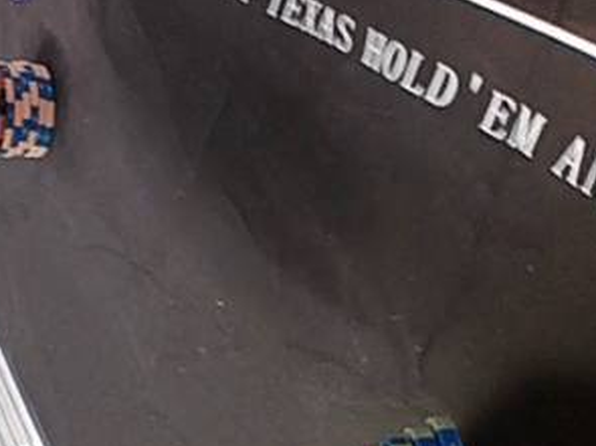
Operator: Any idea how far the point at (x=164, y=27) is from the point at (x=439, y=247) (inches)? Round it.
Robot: 4 inches.
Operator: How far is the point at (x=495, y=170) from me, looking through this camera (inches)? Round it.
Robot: 4 inches.
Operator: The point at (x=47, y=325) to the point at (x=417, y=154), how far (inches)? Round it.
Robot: 9 inches.
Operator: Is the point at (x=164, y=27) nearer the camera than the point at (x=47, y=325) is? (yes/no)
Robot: Yes.
